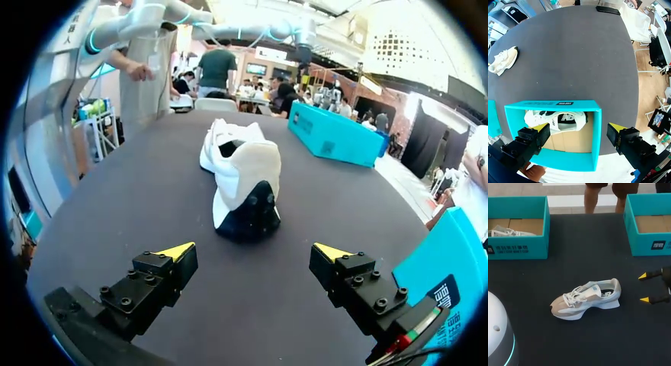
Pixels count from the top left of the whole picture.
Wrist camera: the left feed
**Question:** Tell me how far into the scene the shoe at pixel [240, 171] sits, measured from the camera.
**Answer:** Roughly 6.3 in

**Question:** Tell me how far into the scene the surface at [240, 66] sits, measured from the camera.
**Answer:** Roughly 197.1 in

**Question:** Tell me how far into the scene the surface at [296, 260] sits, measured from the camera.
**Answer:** Roughly 7.4 in

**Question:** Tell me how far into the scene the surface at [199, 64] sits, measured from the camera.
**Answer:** Roughly 64.1 in

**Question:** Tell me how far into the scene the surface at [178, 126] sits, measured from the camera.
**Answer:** Roughly 22.0 in

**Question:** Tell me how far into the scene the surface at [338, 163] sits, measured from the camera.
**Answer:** Roughly 19.3 in

